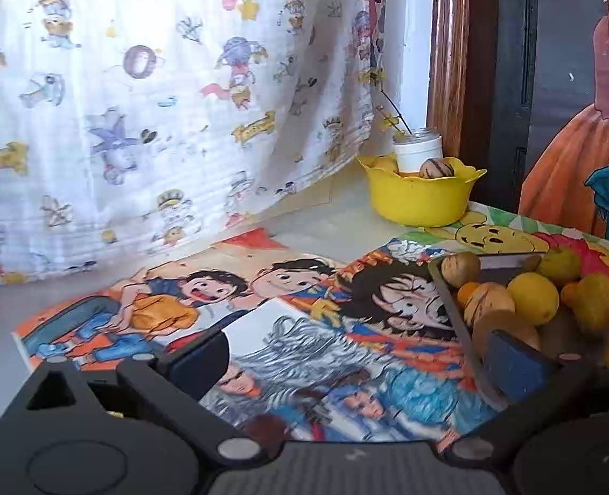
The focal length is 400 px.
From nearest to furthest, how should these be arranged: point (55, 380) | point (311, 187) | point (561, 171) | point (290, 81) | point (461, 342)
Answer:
point (55, 380), point (461, 342), point (290, 81), point (311, 187), point (561, 171)

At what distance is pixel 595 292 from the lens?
0.32 metres

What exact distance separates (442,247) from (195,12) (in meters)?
0.46

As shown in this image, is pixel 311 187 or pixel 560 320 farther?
pixel 311 187

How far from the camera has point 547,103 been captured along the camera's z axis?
0.75 m

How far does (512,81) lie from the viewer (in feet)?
2.58

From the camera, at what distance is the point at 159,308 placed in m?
0.39

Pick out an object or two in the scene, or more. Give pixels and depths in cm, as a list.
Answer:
- cartoon drawings (299, 326): 37.1 cm
- metal tray (455, 309): 38.0 cm

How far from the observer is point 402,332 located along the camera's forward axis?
37.0 centimetres

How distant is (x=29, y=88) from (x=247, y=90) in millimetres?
250

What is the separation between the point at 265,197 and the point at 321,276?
0.14 meters

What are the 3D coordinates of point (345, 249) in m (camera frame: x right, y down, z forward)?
(0.057, 0.003, 0.558)

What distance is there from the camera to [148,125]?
1.192ft

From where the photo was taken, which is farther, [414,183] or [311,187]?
[311,187]

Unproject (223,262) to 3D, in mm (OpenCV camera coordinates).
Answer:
(-104, 19, 505)

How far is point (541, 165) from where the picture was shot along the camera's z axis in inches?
31.61

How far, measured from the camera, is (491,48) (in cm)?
76.7

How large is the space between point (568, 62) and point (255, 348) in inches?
34.50
